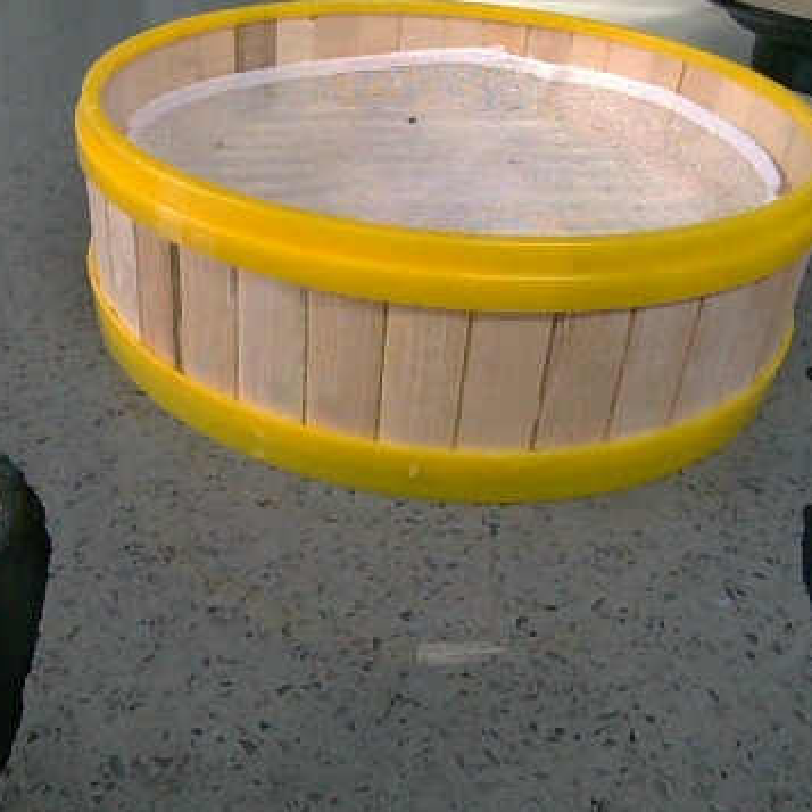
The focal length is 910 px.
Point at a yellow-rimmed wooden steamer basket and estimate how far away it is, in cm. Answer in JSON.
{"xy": [424, 362], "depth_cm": 19.3}
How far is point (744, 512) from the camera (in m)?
0.214
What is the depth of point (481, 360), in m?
0.192
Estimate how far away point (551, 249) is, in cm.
18.3
